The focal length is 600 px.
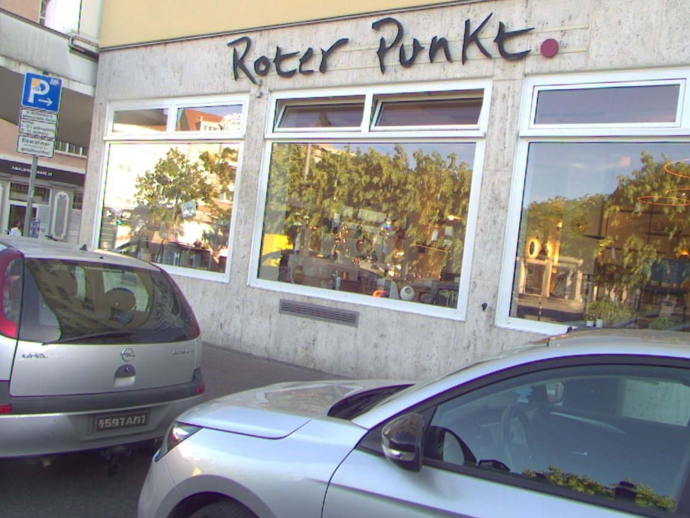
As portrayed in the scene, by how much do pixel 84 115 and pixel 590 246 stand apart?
10.1 meters

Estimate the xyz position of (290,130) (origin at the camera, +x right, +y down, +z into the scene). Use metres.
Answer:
(-0.76, -1.75, 8.63)

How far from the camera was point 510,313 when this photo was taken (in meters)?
6.19

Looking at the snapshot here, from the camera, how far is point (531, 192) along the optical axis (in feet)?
21.9

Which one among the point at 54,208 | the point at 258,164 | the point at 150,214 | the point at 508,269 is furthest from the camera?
the point at 54,208

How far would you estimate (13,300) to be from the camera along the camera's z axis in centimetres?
352

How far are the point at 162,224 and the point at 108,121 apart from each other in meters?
2.16

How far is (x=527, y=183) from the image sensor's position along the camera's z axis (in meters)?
6.34

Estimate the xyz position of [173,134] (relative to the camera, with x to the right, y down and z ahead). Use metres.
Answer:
(-2.61, -1.83, 9.49)

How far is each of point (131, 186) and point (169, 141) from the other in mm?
1851

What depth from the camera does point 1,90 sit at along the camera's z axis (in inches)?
439

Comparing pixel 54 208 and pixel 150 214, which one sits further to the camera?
pixel 54 208

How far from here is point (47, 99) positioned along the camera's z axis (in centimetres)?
790

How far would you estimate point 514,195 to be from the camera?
6.33m

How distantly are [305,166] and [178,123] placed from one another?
802cm

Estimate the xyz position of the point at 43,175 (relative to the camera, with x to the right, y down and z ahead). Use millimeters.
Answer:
(-12514, -3310, 26105)

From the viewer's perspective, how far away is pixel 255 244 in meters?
8.29

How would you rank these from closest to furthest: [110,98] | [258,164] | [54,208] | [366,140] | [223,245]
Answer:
1. [366,140]
2. [258,164]
3. [223,245]
4. [110,98]
5. [54,208]

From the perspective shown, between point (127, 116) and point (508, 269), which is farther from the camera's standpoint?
point (127, 116)

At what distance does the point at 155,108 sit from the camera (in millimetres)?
9789

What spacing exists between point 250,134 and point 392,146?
2.17m

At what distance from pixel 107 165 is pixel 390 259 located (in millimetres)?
13239

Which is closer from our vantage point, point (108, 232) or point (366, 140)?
point (366, 140)
